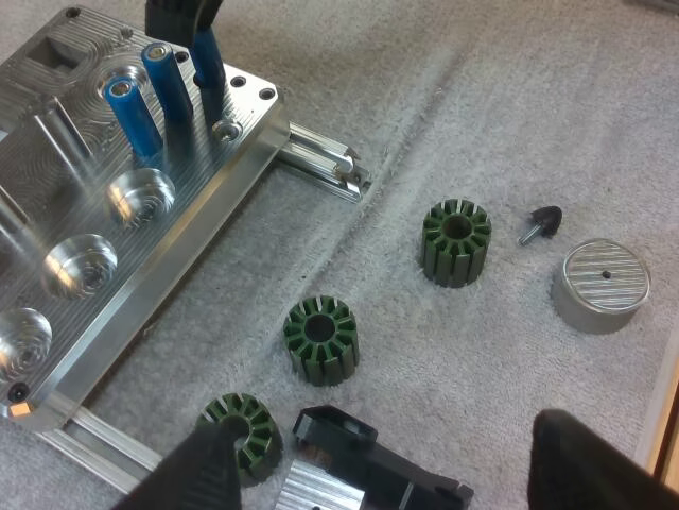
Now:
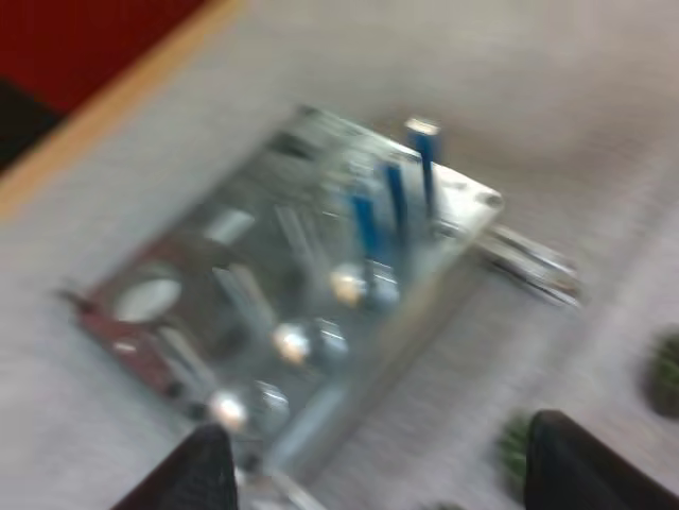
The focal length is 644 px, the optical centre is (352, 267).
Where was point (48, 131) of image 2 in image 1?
out of view
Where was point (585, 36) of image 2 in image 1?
out of view
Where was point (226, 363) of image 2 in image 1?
out of view
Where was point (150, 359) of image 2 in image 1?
out of view
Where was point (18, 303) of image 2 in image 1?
out of view
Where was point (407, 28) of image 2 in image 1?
out of view
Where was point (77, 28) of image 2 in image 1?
out of view
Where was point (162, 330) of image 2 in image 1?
out of view
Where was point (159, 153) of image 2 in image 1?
out of view
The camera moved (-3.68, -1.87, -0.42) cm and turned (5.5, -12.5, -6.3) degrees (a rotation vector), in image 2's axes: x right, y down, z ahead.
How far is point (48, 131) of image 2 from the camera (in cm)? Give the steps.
Match in image 1: out of view, so can't triangulate
Depth by eye ≈ 92.3 cm
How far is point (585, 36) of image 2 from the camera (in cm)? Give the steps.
Match in image 1: out of view, so can't triangulate
Depth by eye ≈ 54.9 cm
